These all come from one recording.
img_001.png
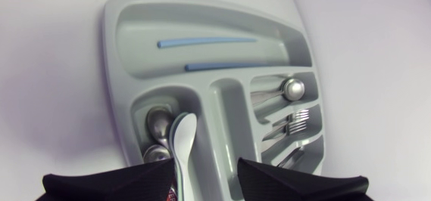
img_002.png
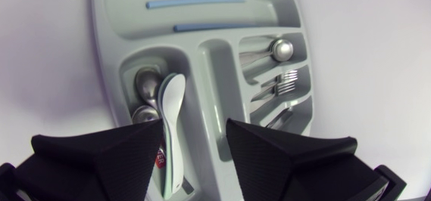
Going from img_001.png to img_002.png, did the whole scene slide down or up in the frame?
up
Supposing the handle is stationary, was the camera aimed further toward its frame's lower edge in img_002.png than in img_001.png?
yes
